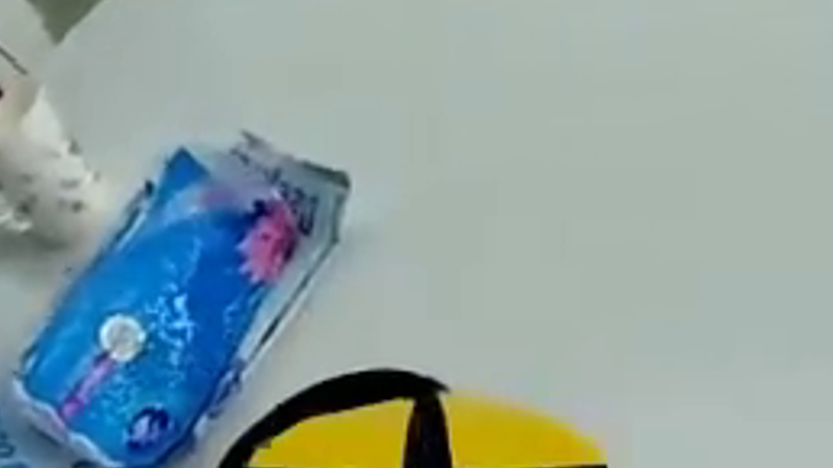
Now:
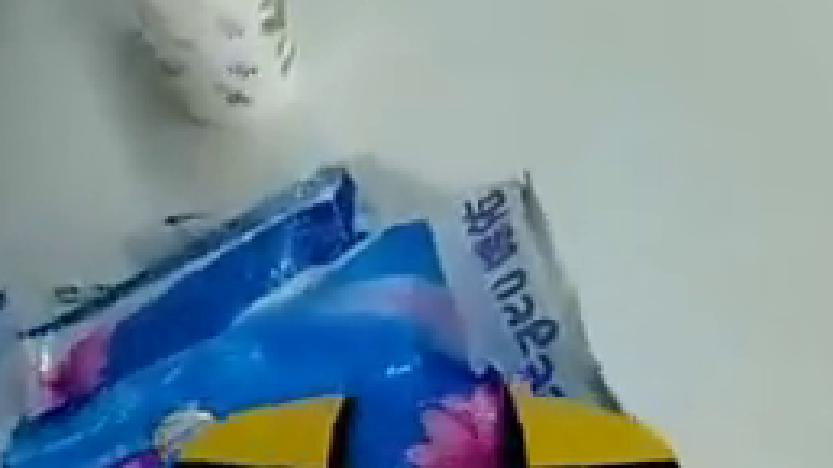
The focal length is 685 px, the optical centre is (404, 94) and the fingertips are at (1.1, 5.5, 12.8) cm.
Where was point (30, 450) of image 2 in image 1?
[31, 380]
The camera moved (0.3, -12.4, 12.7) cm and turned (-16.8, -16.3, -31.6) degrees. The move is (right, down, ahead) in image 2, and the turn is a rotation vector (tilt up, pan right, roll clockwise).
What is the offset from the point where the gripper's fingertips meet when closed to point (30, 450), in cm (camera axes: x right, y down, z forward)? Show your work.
Match in image 1: (31, 380)
Lens distortion: too large to triangulate
Estimated depth ≈ 14.0 cm
Right of the camera ≈ -9.7 cm
Down from the camera ≈ 9.3 cm
From the fingertips = (right, down, depth) − fingertips = (-9.7, 9.3, 14.0) − (1.1, 5.5, 12.8) = (-10.8, 3.8, 1.2) cm
Between the fingers? no
